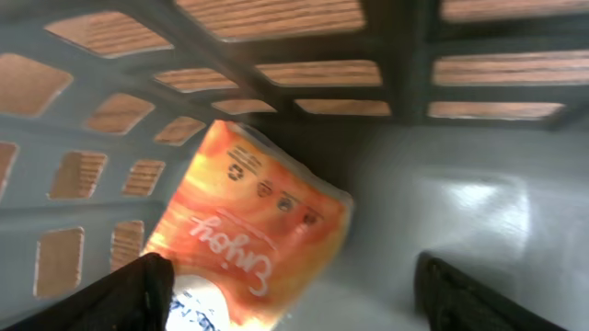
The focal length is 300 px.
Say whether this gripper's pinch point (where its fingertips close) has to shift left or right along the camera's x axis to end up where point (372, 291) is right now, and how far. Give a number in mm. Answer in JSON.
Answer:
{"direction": "right", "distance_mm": 28}

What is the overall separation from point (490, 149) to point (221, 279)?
9.4 cm

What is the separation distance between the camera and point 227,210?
9.3 centimetres

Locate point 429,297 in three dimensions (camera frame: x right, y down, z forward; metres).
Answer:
(0.041, 0.041, 0.093)

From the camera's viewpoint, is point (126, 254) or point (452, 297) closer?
point (452, 297)

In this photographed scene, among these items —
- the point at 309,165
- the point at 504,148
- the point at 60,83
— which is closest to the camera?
the point at 60,83

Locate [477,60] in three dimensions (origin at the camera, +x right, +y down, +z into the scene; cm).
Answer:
(2.9, -1.7, 4.8)

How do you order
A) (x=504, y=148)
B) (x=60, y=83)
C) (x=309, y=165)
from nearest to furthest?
(x=60, y=83) < (x=504, y=148) < (x=309, y=165)

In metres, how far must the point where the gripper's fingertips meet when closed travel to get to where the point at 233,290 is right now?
0.021

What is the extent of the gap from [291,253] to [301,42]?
63 millimetres

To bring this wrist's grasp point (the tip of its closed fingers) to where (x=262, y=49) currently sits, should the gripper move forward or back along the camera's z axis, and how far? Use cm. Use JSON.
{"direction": "back", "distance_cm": 4.2}

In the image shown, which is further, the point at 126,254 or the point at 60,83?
the point at 126,254

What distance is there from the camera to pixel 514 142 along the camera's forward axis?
87 millimetres

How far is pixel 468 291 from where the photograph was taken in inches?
2.86

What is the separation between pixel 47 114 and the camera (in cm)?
7.4

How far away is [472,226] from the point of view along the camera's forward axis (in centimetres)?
9.5

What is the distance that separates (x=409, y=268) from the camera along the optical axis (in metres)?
0.102

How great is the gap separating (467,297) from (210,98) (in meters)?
0.087

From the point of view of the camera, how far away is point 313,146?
0.111 meters

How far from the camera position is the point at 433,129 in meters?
0.093

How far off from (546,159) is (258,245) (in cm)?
8.8

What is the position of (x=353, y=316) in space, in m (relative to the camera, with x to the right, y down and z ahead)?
(0.021, 0.055, 0.109)

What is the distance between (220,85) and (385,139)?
2.22 inches

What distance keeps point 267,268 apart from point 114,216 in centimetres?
6.1

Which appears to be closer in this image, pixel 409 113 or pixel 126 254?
pixel 409 113

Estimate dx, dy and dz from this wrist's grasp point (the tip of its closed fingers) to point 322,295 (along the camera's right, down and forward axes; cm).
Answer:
(1.1, 1.5, 1.7)

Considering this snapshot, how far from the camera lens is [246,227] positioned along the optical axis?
9.2 centimetres
